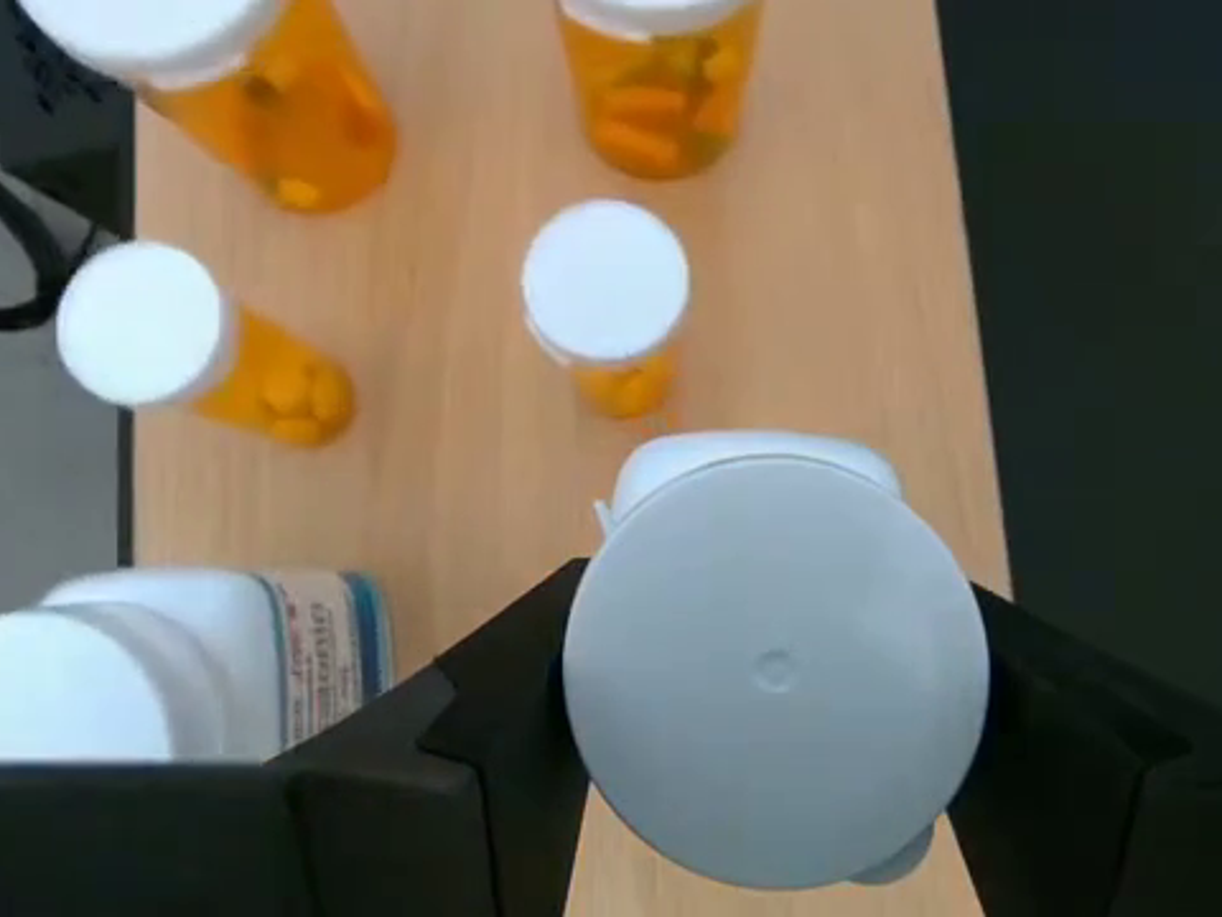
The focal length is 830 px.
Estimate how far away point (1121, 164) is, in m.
0.246
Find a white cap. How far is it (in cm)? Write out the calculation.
Position in the image: (143, 317)
Edges: (57, 324), (238, 324)
Size in pixels = 238 − 57 = 181 px
True size ≈ 2.7 cm
Distance from the camera = focal length × true size ÷ size in pixels = 830 × 2.7 ÷ 181 = 12.4 cm
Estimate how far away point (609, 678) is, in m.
0.078
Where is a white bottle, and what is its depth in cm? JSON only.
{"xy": [161, 663], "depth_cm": 10.6}
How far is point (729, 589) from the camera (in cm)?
7.7
